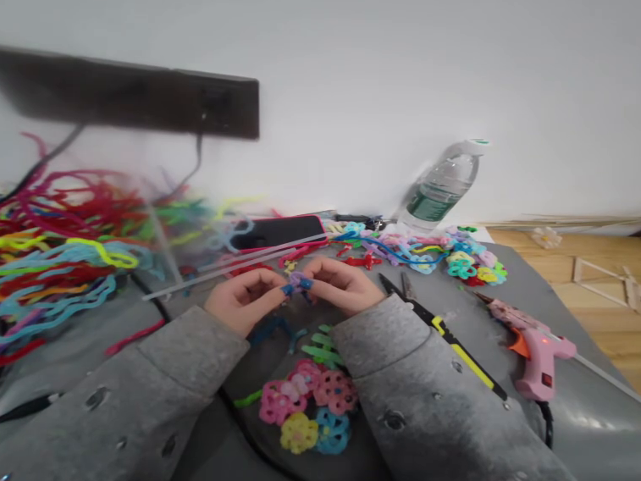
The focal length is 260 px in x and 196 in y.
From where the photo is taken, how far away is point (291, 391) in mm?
258

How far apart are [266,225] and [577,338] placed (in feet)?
1.816

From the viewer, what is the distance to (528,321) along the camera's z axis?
339mm

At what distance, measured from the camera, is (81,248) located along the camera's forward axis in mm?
275

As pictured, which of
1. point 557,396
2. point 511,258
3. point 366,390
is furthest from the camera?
point 511,258

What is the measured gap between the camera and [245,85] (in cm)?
25.1

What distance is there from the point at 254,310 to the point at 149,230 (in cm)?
20.6

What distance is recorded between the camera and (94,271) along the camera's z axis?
28.6 centimetres

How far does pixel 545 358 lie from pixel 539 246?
1.029ft

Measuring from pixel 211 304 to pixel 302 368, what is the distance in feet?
0.395

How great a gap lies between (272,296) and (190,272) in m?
0.150

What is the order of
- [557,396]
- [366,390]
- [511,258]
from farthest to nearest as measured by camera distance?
1. [511,258]
2. [557,396]
3. [366,390]

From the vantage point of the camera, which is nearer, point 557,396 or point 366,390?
point 366,390

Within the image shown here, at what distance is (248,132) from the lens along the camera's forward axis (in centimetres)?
30.4

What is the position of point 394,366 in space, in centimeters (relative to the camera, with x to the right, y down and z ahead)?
(6.2, 13.9, 23.8)

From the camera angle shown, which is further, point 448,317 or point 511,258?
point 511,258

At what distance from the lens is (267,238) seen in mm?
599

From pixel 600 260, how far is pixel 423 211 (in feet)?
1.356

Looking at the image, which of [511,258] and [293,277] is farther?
[511,258]

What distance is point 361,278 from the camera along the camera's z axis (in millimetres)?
286

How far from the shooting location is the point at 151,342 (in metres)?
0.235

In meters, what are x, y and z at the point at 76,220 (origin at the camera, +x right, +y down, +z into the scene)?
(-0.277, -0.032, 0.299)

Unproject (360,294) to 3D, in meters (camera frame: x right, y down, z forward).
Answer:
(0.039, 0.069, 0.268)
